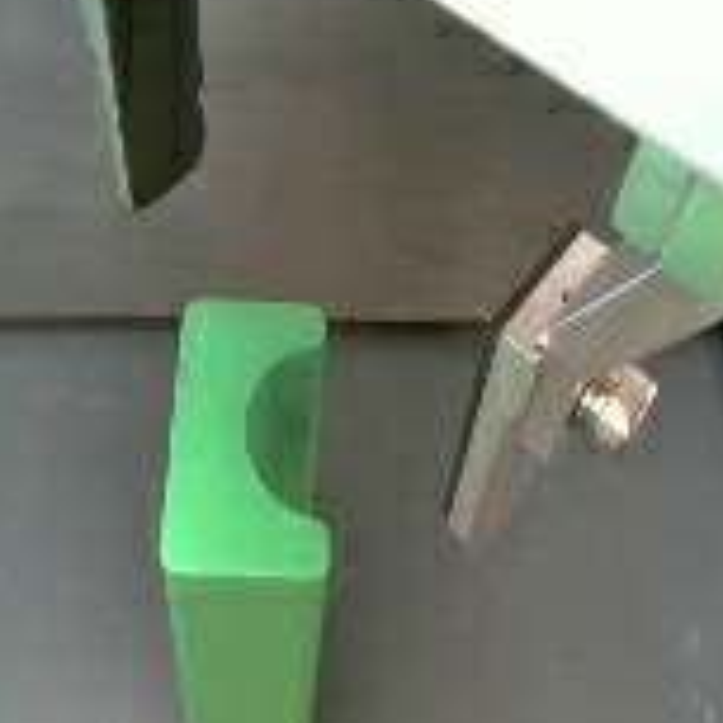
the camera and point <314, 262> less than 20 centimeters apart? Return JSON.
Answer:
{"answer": false}
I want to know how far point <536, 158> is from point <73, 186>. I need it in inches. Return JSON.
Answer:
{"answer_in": 7.5}
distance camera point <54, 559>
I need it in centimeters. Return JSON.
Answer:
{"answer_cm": 25.1}
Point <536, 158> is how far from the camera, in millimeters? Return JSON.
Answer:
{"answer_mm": 319}
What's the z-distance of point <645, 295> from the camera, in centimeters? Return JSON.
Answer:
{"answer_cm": 10.4}
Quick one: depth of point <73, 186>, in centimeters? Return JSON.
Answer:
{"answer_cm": 29.4}
